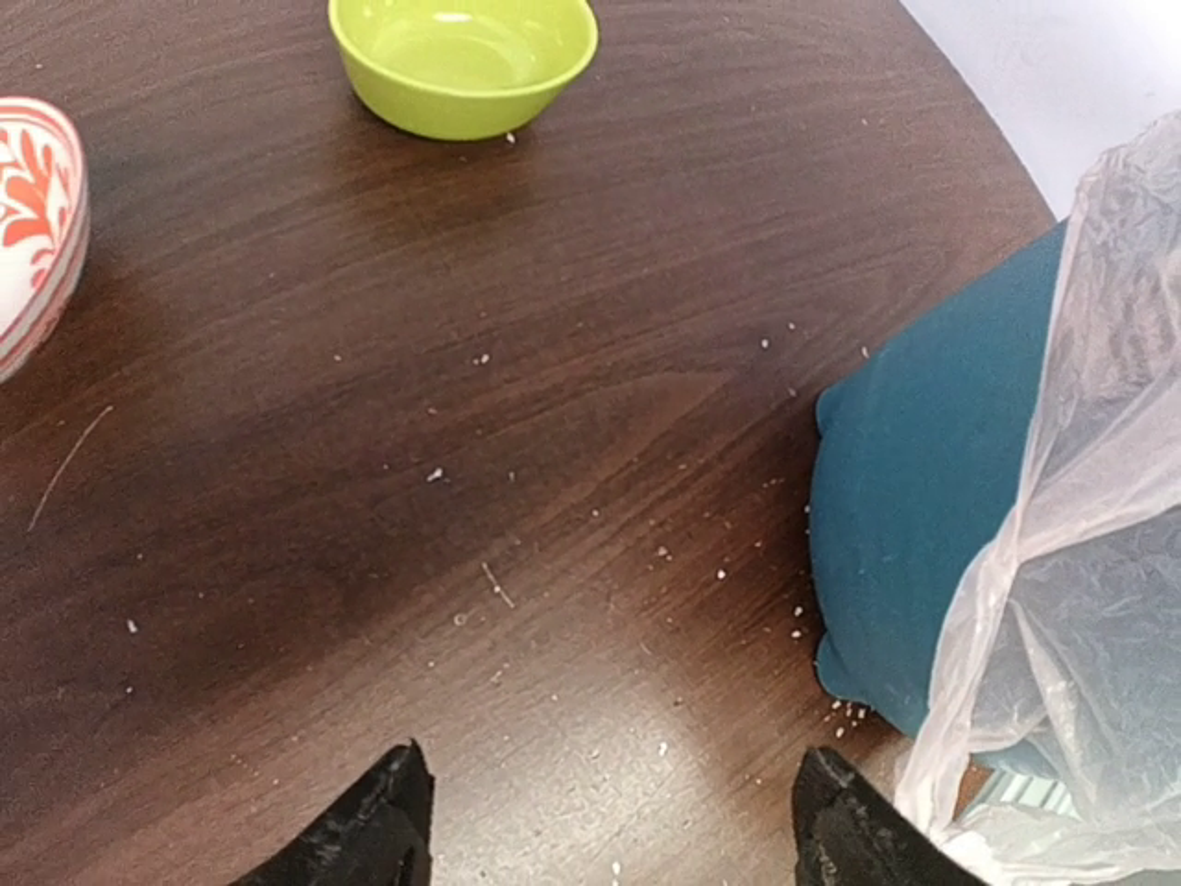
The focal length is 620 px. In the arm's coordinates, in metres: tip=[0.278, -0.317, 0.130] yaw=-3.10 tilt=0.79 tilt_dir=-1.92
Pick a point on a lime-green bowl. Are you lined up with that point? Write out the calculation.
Lime-green bowl: pixel (449, 69)
Spot straight below the gripper: (489, 711)
Offset right in the image: about -0.043 m
Offset up in the image: about 0.266 m
Image right, in the arm's axes = (cos(yaw), sin(yaw)) = (cos(-3.10), sin(-3.10)) = (-0.999, -0.042)
Image up, in the arm's axes = (-sin(yaw), cos(yaw)) = (0.042, -0.999)
Move = offset right * image right + offset up * image up = -0.043 * (-0.999, -0.042) + 0.266 * (0.042, -0.999) = (0.054, -0.264) m
Goal = tip + move = (0.278, -0.317) + (0.054, -0.264) = (0.332, -0.581) m
Length of the move = sqrt(0.054^2 + (-0.264)^2) = 0.269 m
Lined up (within 0.02 m)? 0.269 >= 0.02, so no
